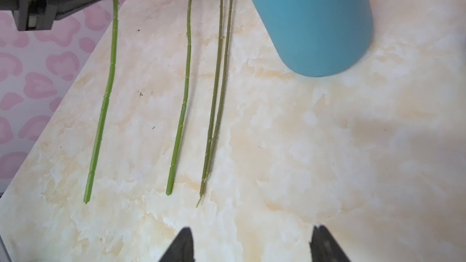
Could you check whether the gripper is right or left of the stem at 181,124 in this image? right
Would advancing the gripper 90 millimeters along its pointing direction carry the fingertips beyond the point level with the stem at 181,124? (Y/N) N
